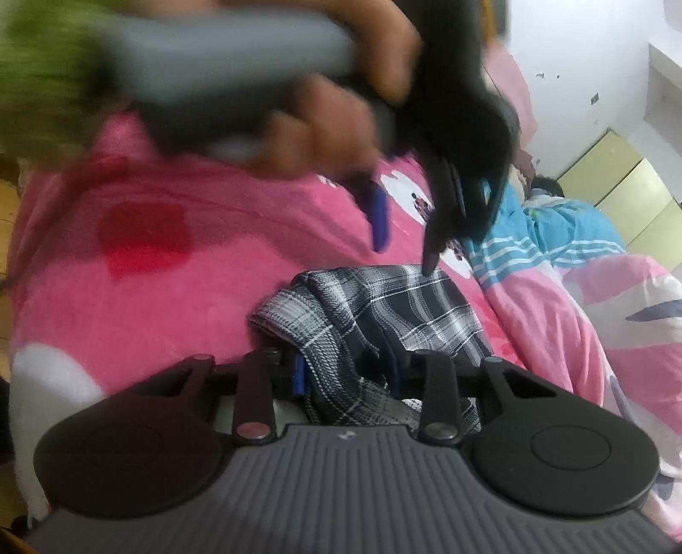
What depth would a depth sensor at the camera report for point <322, 255>?
Roughly 0.216 m.

Tell me the distance from the viewpoint to point <121, 480>.
I'd say 0.034 m.

Distance of point <437, 175> from camera < 0.079 m? True or false?
False

Does the camera see point <418, 204> from a shorter distance than point <85, 161>? True or false?
False

